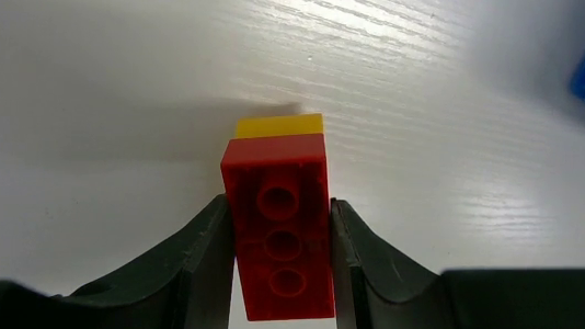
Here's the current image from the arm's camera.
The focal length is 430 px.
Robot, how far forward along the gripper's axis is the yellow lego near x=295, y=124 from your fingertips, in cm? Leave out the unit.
2.3
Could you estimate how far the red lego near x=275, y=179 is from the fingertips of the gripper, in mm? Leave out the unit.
23
